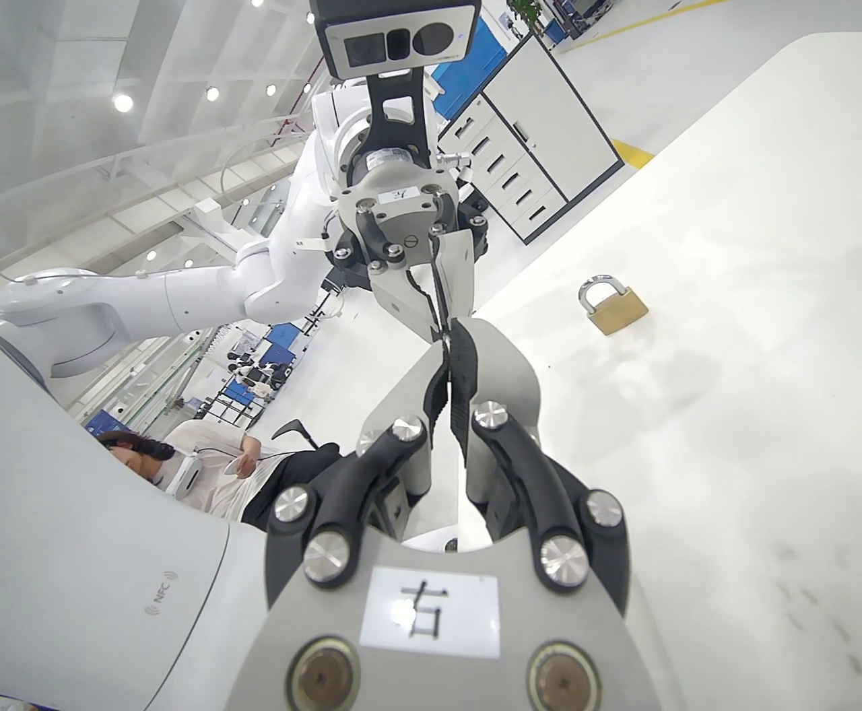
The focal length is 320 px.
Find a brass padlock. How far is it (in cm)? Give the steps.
Location: (613, 306)
Edges: (590, 319), (628, 287)
Apparent size = √((628 − 590)² + (319 − 287)²) = 50 px
Real size ≈ 4.4 cm
Depth = focal length × real size ÷ apparent size = 320 × 4.4 ÷ 50 = 28.2 cm
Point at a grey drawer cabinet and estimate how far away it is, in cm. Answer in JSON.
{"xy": [531, 155], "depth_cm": 190.0}
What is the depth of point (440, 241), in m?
0.168
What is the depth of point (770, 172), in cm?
26.3
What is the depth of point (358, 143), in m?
0.227
